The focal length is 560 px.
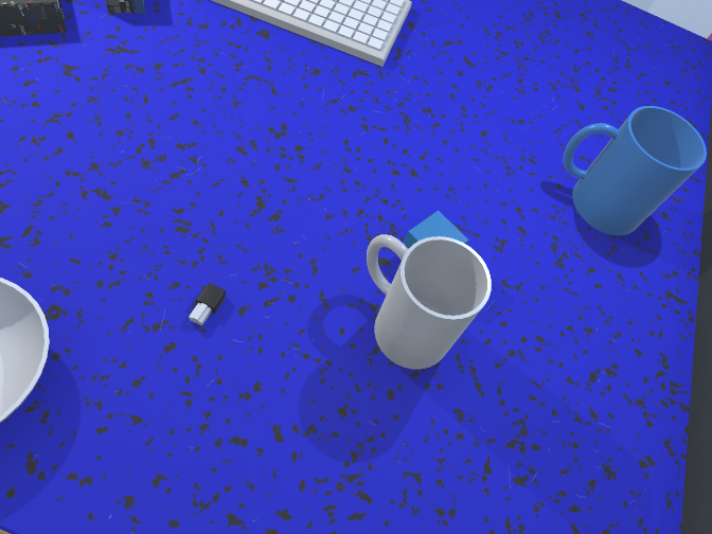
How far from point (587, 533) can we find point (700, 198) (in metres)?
0.443

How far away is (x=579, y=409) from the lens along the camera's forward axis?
49.5cm

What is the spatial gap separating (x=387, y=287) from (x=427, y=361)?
0.074 metres

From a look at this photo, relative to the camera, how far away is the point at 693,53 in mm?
820

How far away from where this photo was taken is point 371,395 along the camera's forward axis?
0.473 meters

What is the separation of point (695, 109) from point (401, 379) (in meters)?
0.603

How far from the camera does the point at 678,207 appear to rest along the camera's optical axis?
0.647 m

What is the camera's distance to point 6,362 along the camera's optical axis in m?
0.440

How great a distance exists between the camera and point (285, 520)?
41.6cm

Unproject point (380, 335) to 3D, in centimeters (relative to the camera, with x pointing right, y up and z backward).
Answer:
(2.2, -5.9, -48.4)

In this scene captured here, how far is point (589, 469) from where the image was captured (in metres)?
0.468

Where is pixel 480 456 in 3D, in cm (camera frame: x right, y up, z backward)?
(10.5, -15.8, -46.0)

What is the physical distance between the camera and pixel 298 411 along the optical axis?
18.00 inches

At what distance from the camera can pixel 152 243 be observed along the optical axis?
514 millimetres

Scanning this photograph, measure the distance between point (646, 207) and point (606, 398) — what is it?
0.207 m

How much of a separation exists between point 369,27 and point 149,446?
1.740 feet

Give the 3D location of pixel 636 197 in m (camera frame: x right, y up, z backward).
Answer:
(0.287, 0.071, -0.552)
